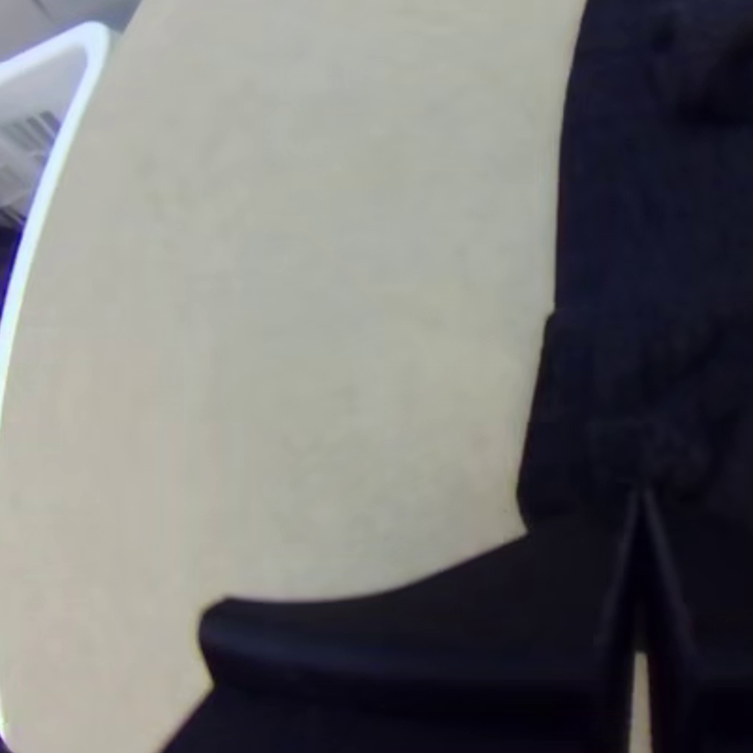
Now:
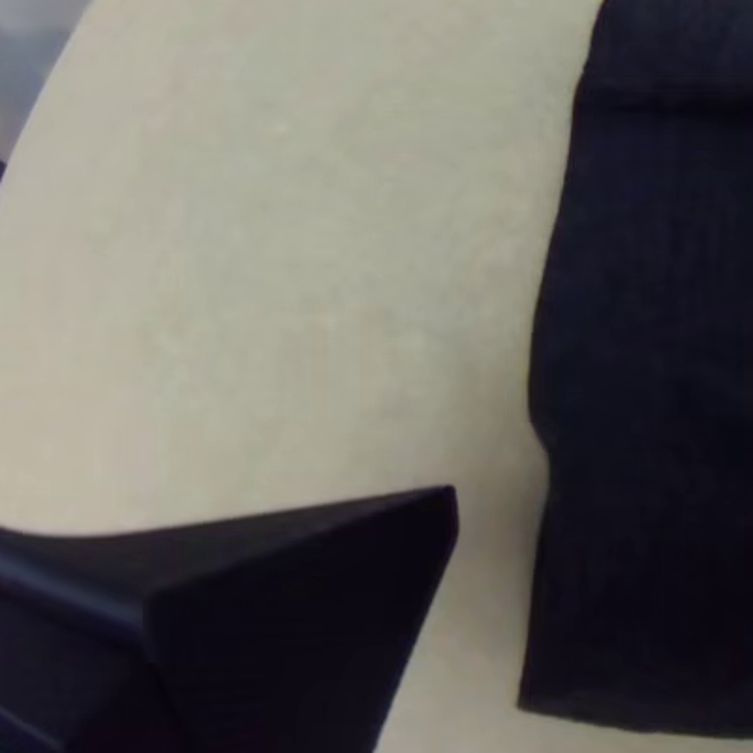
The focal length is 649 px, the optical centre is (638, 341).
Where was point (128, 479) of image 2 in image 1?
[314, 7]
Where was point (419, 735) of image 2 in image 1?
[555, 51]
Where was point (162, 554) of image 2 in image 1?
on the gripper
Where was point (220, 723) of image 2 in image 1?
on the gripper
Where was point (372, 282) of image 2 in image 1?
out of view
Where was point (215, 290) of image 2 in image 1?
out of view
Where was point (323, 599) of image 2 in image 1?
on the gripper
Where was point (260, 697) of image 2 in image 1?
on the gripper
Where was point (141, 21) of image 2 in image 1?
out of view
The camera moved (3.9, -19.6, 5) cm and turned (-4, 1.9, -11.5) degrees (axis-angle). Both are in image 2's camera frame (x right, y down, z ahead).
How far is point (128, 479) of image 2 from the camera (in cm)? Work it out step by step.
Match in image 1: (314, 7)
Lens distortion: too large to triangulate
Depth: about 13.1 cm
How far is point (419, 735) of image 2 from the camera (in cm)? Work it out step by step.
Match in image 1: (555, 51)
Lens distortion: too large to triangulate
Depth: about 12.4 cm
